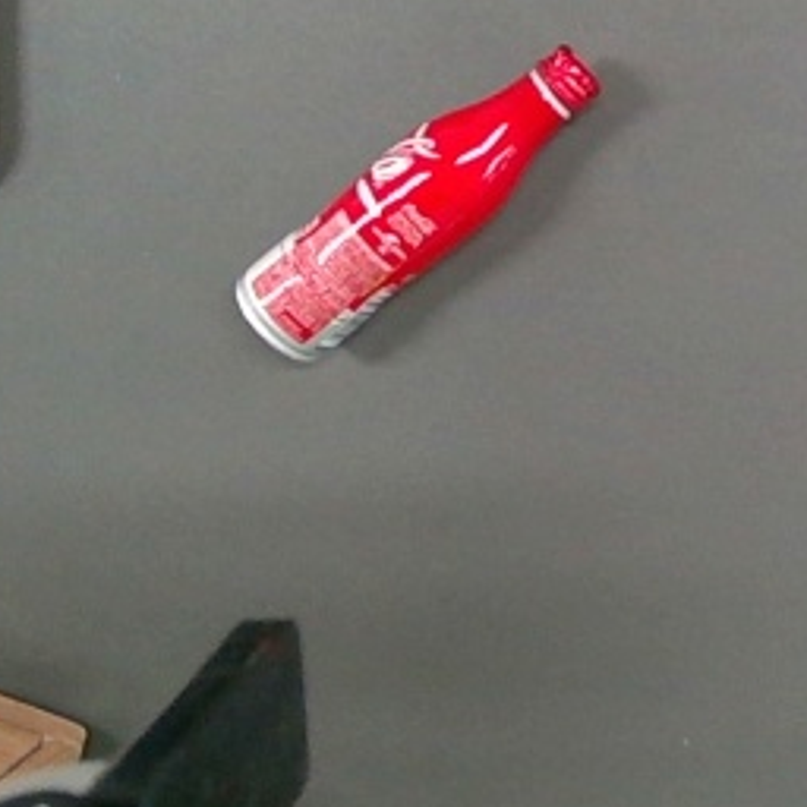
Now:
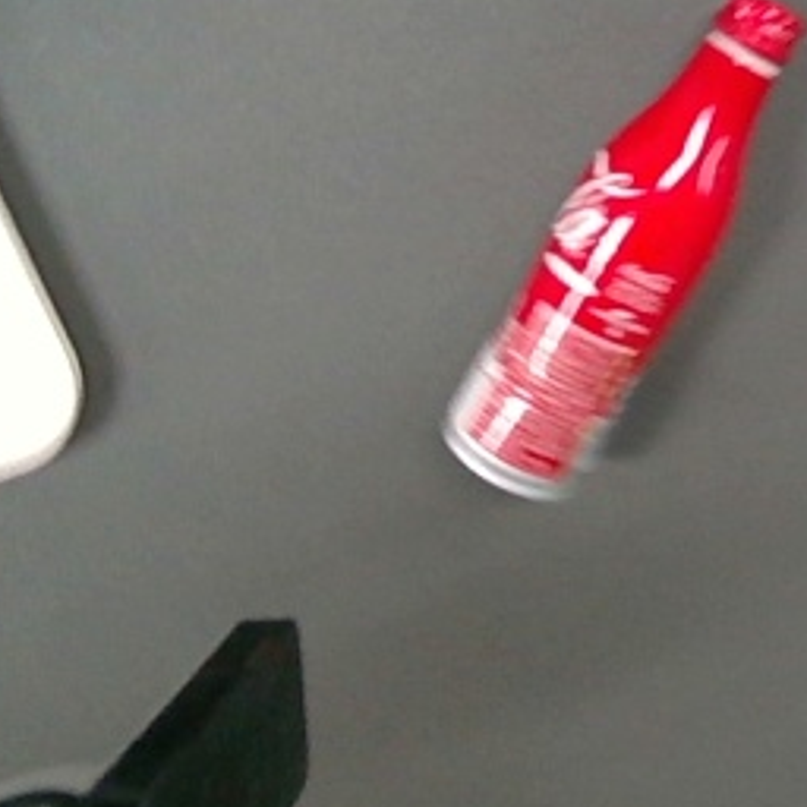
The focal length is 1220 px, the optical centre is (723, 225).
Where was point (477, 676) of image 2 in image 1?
[190, 488]
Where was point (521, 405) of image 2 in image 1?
[298, 280]
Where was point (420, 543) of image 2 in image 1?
[189, 369]
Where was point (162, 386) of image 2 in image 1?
[48, 177]
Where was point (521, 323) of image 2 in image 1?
[322, 221]
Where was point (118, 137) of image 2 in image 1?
out of view
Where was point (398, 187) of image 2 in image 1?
[280, 99]
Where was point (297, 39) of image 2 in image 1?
out of view
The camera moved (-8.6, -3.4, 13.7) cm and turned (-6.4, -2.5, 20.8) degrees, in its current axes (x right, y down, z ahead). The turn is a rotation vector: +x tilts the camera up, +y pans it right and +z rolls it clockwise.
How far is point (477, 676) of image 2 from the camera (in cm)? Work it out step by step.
In image 1: (190, 488)
Lens distortion: small
Corrected for the turn = (190, 488) rotated by (6.4, 2.5, -20.8) degrees = (362, 503)
Shift in y = 503 - 676 = -173 px
Pixels from centre = 503 - 225 = 278 px
Depth = (focal length * move down - pixels from centre * move ahead) / shift = (1220 * (-3.4) - 278 * 13.7) / (-173) = (-4148 - 3808.6) / (-173) = -7956.6 / (-173) = 46.0 cm
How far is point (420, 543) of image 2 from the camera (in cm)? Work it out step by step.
In image 1: (189, 369)
Lens distortion: small
Corrected for the turn = (189, 369) rotated by (6.4, 2.5, -20.8) degrees = (316, 399)
Shift in y = 399 - 543 = -144 px
Pixels from centre = 399 - 225 = 174 px
Depth = (focal length * move down - pixels from centre * move ahead) / shift = (1220 * (-3.4) - 174 * 13.7) / (-144) = (-4148 - 2383.8) / (-144) = -6531.8 / (-144) = 45.4 cm
